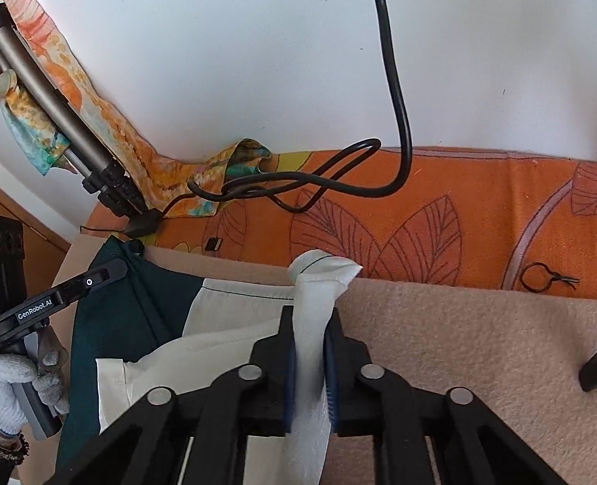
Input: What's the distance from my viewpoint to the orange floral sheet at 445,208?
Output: 5.3 inches
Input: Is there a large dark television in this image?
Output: no
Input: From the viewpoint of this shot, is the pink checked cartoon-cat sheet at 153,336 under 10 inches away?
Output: no pink checked cartoon-cat sheet visible
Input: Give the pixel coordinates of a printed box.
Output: not in this picture
